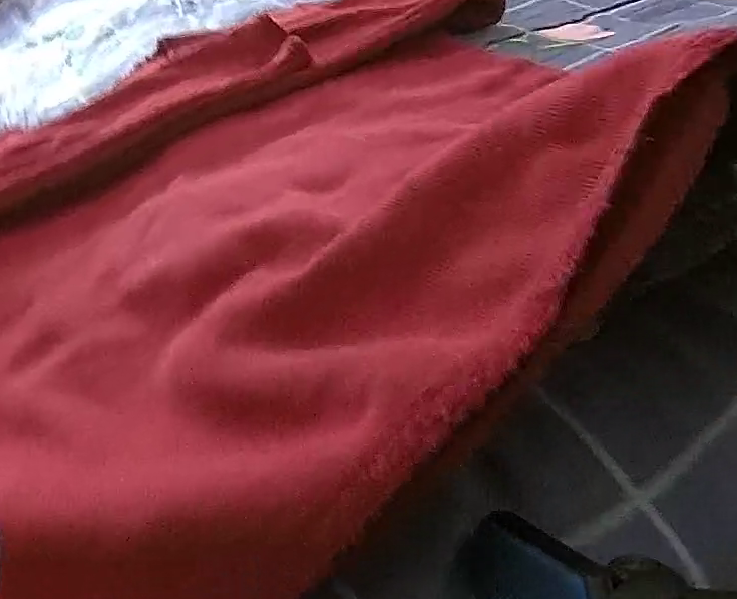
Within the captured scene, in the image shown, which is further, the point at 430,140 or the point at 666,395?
the point at 430,140

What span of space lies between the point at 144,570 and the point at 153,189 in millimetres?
245

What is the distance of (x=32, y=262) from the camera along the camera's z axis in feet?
1.050

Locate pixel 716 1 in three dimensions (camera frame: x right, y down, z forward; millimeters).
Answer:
(247, -203, 444)

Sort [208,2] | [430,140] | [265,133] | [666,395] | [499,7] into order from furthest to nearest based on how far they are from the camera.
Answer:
[208,2] → [499,7] → [265,133] → [430,140] → [666,395]

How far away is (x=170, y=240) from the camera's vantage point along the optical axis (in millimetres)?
282

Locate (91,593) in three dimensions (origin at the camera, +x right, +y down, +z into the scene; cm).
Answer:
(-5.6, 6.1, 13.7)

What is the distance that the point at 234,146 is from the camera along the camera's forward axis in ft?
1.194

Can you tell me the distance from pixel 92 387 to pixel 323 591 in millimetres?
115

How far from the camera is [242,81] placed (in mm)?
400

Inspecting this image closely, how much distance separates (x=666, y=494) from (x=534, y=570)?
0.060 m

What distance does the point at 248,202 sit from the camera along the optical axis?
0.291 m

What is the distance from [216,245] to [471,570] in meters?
0.158

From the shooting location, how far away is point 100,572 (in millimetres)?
139

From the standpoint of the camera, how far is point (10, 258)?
0.329 metres

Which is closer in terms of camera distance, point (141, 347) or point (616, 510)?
point (616, 510)

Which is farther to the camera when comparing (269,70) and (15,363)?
(269,70)

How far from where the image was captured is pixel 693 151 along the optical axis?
0.145 metres

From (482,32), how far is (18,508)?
1.323ft

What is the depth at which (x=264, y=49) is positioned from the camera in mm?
438

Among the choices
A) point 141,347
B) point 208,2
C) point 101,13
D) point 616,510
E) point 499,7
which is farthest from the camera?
point 101,13

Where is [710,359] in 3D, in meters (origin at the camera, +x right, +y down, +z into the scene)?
(0.093, 0.015, 0.186)

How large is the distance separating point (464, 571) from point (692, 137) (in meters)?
0.103
